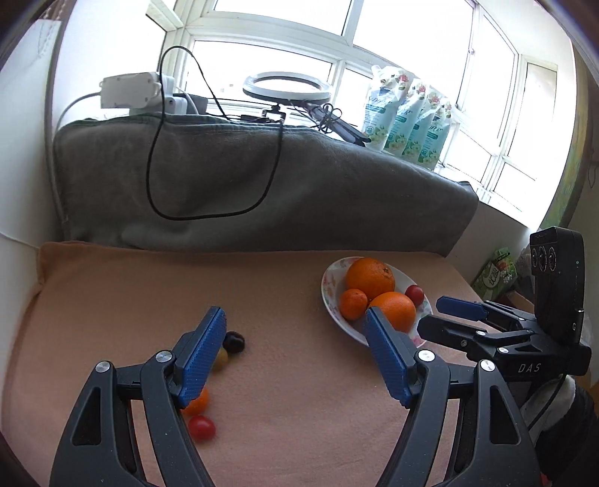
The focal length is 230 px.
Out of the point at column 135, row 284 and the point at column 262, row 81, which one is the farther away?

The point at column 262, row 81 is further.

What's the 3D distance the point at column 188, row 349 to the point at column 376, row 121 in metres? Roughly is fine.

Close to 0.56 m.

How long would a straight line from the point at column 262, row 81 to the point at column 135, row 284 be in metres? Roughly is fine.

Best guess: 0.62 m.

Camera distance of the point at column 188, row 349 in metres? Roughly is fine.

That's 0.08 m.

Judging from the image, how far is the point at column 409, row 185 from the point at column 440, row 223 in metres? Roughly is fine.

Looks like 0.16 m.

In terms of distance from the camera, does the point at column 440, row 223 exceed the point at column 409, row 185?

yes

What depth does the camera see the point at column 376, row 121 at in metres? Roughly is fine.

I'd say 0.45 m.

